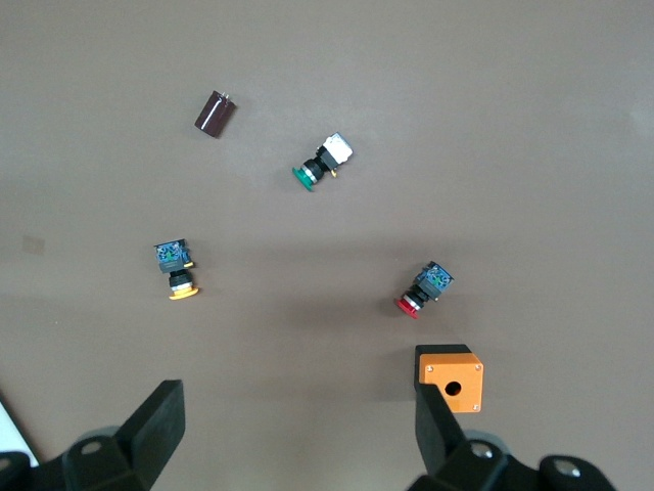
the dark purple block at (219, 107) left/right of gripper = left
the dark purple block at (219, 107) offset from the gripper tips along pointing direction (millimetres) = 359
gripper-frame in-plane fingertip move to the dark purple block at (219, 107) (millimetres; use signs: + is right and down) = [-125, -195]
